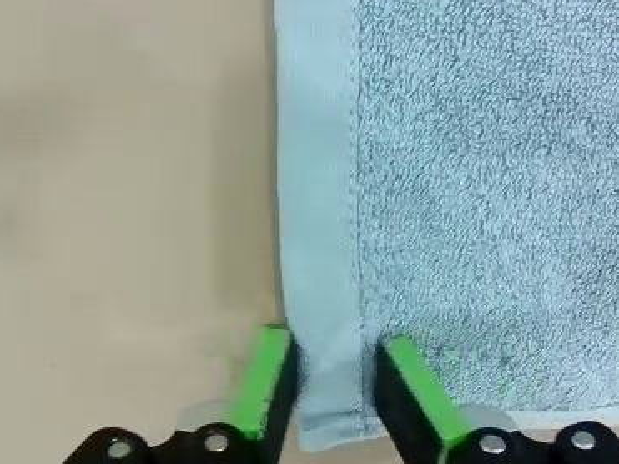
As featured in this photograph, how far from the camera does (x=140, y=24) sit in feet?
0.427

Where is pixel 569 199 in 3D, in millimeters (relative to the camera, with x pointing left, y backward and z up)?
(-62, -135, 7)

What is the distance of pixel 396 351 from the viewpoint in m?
0.138

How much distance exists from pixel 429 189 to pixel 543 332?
1.96 inches

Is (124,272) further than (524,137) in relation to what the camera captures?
Yes

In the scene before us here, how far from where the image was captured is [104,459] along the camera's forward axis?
10.1 cm

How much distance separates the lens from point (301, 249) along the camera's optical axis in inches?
5.72

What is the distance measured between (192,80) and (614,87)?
9.8 cm

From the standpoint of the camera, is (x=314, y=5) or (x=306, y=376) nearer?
(x=314, y=5)

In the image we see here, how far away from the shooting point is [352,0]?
0.408 feet

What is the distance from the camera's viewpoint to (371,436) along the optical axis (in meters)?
0.159

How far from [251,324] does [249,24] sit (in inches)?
2.92

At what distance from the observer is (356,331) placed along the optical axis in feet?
0.497

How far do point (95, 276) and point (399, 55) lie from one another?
0.095 metres

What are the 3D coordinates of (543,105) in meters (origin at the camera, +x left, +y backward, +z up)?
(-0.053, -0.128, 0.028)

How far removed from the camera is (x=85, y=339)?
16.0 cm

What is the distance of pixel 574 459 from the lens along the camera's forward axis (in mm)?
97

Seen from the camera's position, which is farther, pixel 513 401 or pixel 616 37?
pixel 513 401

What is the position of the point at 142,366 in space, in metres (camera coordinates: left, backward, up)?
(0.046, -0.162, -0.038)

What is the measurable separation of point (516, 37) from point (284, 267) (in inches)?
3.03

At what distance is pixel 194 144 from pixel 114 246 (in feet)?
0.115
